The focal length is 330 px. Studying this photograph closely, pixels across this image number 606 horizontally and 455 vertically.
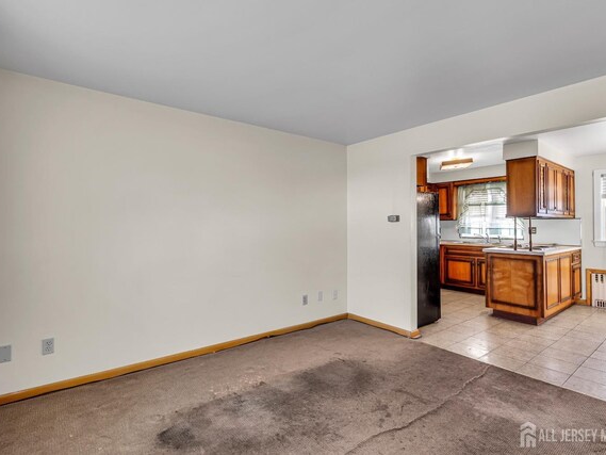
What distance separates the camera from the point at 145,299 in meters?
2.98

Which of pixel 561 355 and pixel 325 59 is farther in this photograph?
pixel 561 355

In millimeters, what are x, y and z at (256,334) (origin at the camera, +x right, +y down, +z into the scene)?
(-547, 1238, 3776)

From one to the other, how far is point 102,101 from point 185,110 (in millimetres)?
731

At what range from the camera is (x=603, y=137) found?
14.5 feet

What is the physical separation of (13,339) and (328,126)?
351 cm

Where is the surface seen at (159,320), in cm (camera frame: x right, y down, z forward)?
(-137, 88, 306)

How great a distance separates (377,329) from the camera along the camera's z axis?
4215 millimetres

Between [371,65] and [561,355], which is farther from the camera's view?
[561,355]

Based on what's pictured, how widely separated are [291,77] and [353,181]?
2.36 metres

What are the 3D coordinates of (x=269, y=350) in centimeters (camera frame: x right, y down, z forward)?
(-36, 132, 350)

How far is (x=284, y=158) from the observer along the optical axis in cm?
408

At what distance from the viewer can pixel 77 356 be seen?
2.64 meters

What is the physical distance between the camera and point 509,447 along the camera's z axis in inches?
79.5

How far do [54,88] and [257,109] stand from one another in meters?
1.69

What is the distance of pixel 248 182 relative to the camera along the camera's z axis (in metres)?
3.73

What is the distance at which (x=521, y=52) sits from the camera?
2.24 m

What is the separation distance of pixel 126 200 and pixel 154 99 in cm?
97

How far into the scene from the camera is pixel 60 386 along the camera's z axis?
8.41ft

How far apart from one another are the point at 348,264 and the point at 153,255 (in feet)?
8.82

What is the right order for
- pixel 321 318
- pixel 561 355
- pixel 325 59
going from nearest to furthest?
pixel 325 59 < pixel 561 355 < pixel 321 318

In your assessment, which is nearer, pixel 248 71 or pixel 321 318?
pixel 248 71

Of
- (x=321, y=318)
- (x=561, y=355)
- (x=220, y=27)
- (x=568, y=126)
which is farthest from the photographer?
(x=321, y=318)
